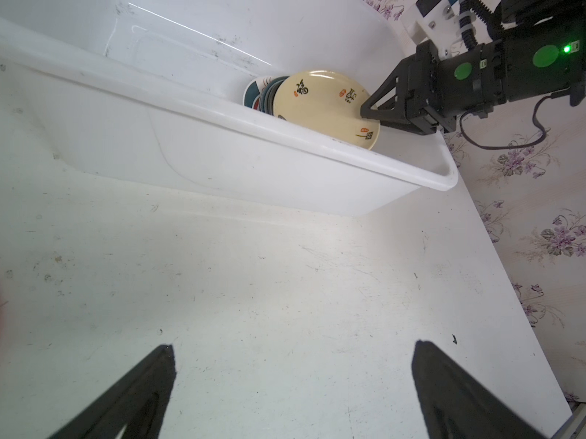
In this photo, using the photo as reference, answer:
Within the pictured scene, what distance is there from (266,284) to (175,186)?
0.140 metres

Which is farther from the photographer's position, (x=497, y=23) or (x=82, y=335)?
(x=497, y=23)

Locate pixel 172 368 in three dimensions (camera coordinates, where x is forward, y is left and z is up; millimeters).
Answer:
(96, 46, -54)

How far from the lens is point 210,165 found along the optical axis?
23.0 cm

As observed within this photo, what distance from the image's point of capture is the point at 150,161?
8.73 inches

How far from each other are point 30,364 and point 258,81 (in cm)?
36.4

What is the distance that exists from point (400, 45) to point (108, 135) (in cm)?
41.2

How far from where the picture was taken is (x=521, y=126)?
2.103 feet

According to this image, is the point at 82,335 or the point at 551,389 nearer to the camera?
the point at 82,335

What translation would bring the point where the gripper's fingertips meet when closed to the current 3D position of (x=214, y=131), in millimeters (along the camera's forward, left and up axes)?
(89, 60, 111)

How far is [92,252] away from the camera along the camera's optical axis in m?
0.214

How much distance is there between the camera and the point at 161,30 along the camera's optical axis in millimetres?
346

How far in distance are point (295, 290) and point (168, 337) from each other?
136mm

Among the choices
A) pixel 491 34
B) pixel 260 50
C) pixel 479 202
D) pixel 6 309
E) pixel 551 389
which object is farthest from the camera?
pixel 479 202

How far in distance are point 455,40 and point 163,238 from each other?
37.8 cm

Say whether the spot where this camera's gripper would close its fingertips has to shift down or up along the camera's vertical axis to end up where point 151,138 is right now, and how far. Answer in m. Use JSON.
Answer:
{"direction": "up", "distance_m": 0.108}

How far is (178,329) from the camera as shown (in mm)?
223

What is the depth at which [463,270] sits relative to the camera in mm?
496

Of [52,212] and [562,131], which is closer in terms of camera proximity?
[52,212]

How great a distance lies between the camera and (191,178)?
0.817 feet

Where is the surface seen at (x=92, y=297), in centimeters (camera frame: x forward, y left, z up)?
(20.3, 16.3, -5.9)

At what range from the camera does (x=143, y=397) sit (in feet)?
0.254

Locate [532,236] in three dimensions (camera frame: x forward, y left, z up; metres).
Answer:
(0.615, -0.609, -0.040)

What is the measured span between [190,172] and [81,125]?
84 mm

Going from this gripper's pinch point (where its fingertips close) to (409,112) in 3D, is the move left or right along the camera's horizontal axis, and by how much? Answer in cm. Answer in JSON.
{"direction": "right", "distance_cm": 12.8}

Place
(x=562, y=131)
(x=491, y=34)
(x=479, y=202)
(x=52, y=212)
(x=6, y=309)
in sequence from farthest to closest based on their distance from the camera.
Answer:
(x=479, y=202)
(x=562, y=131)
(x=491, y=34)
(x=52, y=212)
(x=6, y=309)

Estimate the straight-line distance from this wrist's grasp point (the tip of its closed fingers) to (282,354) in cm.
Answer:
18.2
